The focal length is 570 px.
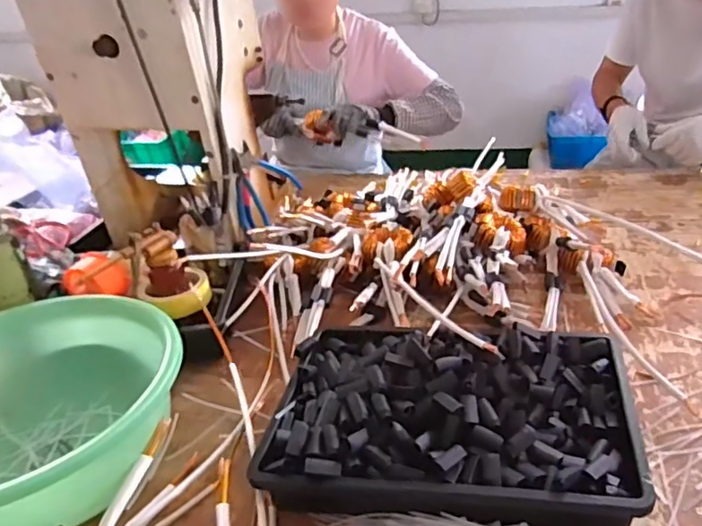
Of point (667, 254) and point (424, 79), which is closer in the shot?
point (667, 254)

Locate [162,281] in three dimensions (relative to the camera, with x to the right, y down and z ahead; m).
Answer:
(-0.253, 0.030, 0.835)

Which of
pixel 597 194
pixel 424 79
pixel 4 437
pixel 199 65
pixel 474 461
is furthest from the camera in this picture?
pixel 424 79

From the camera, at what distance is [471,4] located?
8.402 feet

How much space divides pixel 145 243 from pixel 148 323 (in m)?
0.153

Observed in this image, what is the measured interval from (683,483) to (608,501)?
0.119 m

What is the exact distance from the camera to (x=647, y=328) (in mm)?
726

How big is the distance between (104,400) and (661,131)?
106.7 centimetres

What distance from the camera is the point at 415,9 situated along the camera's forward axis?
8.537 ft

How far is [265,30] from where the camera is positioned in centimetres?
142.6

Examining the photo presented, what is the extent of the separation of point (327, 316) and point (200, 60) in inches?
15.73

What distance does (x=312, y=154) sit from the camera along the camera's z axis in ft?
4.804

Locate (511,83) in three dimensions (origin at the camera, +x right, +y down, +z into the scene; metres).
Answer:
(0.766, -0.834, 2.686)

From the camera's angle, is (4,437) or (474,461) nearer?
(474,461)

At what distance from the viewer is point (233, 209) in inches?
37.71

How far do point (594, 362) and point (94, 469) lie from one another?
0.547 m

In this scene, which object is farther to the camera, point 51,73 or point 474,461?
point 51,73

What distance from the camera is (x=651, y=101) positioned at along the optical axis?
1349 millimetres

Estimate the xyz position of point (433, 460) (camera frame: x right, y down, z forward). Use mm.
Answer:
(77, 181, 505)

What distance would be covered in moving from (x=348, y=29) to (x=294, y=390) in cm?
99.0

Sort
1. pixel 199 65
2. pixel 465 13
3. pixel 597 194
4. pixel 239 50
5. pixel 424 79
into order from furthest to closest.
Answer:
pixel 465 13 > pixel 424 79 > pixel 597 194 > pixel 239 50 > pixel 199 65

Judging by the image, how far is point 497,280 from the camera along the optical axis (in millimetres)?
735

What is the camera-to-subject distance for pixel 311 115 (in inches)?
50.94
